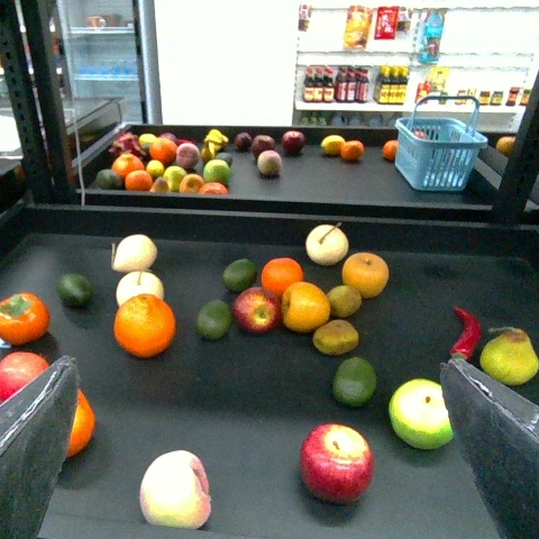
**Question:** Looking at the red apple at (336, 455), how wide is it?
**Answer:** 8.1 centimeters

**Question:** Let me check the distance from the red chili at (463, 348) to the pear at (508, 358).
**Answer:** 7.2 centimeters

